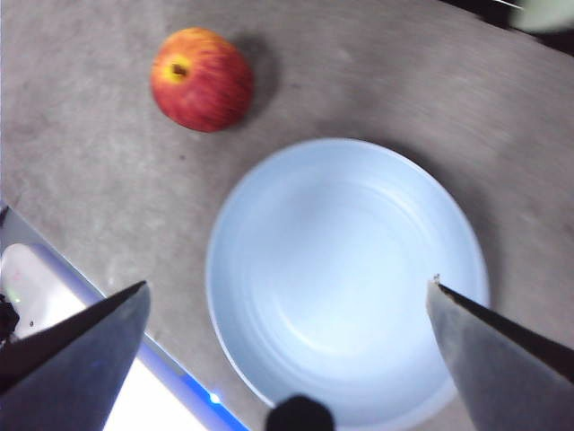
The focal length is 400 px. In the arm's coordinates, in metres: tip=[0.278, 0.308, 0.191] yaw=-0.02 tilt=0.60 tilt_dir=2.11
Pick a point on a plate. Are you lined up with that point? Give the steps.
Plate: at (349, 281)
Where the gripper would land if lowered straight down: (373, 280)
Offset right in the picture ≈ -0.018 m
Offset up in the picture ≈ -0.001 m
Picture right, in the arm's axes = (cos(yaw), sin(yaw)) = (cos(-0.02), sin(-0.02)) = (1.000, -0.020)
Picture up, in the arm's axes = (-sin(yaw), cos(yaw)) = (0.020, 1.000)
Move = offset right · picture right + offset up · picture up = -0.018 · (1.000, -0.020) + (-0.001) · (0.020, 1.000) = (-0.018, -0.001) m
New position = tip + move = (0.278, 0.308) + (-0.018, -0.001) = (0.260, 0.307) m
Distance to move = √((-0.018)² + (-0.001)²) = 0.018 m
Lined up (within 0.02 m)? 0.018 < 0.02, so yes
